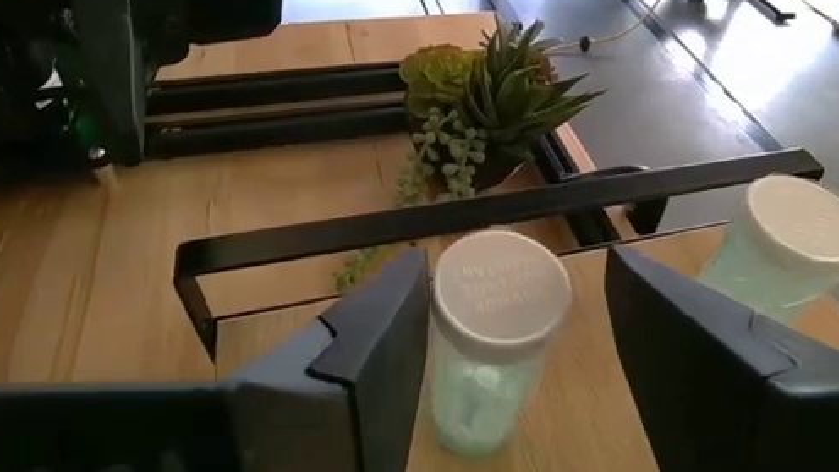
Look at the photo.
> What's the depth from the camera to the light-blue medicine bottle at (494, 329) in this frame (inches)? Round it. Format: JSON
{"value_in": 4}
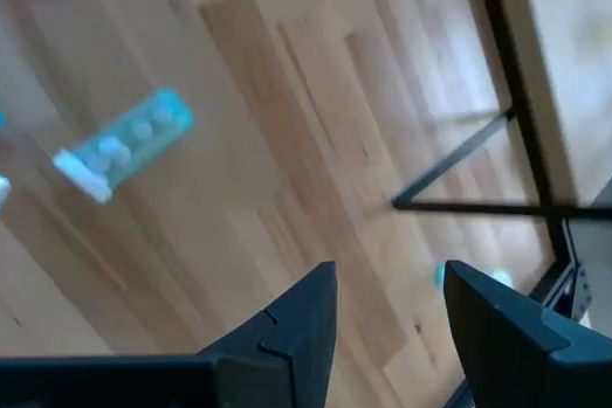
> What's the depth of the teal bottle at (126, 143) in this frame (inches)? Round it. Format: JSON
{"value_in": 8}
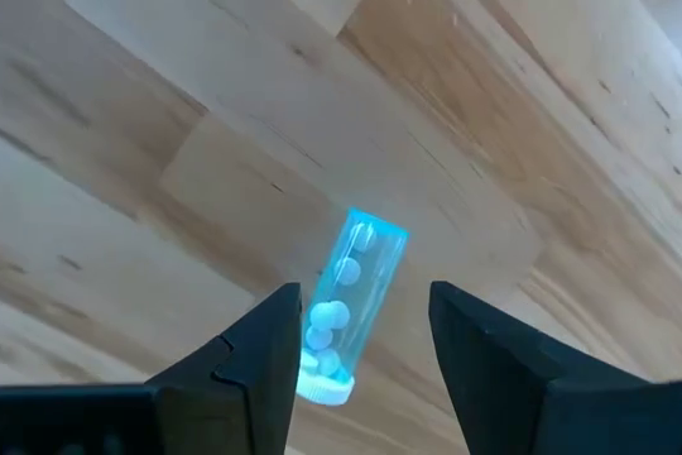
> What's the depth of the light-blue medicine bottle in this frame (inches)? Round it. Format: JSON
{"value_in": 6}
